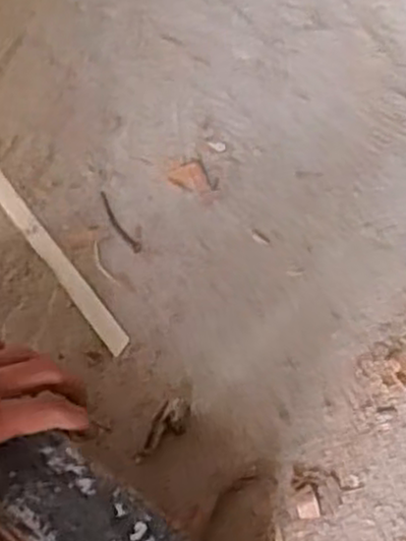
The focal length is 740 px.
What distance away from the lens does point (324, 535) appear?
1.647 ft

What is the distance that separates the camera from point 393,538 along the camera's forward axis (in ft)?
1.64

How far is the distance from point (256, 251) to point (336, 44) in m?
0.27

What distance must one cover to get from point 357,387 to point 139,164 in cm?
27.7

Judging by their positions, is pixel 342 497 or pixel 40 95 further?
pixel 40 95

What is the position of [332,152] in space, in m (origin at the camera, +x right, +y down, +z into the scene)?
(0.119, -0.107, 0.669)

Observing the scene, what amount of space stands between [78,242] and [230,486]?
23.8cm

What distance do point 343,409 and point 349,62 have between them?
0.36 m

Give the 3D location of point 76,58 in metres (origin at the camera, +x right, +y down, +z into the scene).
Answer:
(-0.126, -0.211, 0.741)

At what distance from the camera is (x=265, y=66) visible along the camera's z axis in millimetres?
732

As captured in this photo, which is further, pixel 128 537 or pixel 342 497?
pixel 342 497

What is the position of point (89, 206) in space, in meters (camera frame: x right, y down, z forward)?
(-0.097, -0.056, 0.647)

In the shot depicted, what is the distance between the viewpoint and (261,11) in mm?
774

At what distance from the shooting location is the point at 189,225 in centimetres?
63.2

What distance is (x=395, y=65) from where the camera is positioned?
72.8cm

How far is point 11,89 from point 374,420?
0.46 metres

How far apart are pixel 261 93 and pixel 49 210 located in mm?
231

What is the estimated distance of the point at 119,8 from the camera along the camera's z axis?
2.557 ft

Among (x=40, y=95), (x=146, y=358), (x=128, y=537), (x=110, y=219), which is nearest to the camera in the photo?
(x=128, y=537)

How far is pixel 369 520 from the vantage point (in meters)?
0.51

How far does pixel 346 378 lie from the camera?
55.7 cm

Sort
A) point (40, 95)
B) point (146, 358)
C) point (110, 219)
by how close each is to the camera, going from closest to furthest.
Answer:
point (146, 358), point (110, 219), point (40, 95)

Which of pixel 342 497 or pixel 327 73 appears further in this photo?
pixel 327 73
